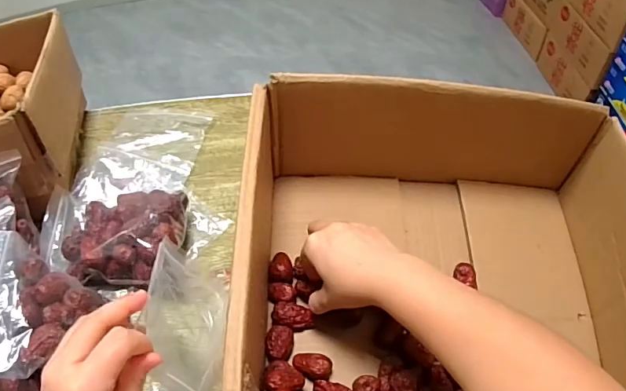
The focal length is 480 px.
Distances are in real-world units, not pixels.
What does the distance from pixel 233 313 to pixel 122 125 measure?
0.46 m

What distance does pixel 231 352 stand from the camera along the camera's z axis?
321 millimetres

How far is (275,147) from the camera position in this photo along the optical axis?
0.56 m

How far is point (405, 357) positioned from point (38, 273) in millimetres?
365

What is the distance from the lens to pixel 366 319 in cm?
47.6

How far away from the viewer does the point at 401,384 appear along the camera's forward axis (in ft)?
1.36

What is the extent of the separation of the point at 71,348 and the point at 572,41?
7.044ft

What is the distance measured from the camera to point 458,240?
56.7 centimetres

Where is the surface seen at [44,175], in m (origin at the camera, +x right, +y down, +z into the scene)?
(-0.317, -0.032, 0.511)

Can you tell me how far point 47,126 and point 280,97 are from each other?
0.27 m

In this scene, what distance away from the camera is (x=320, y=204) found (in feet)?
1.90

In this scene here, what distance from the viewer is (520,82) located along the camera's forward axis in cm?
201.2

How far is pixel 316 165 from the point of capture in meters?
0.59

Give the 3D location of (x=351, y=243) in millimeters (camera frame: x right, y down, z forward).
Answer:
(34, 41, 421)

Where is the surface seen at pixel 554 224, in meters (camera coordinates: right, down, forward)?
(0.321, 0.030, 0.584)

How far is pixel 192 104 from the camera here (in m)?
0.72
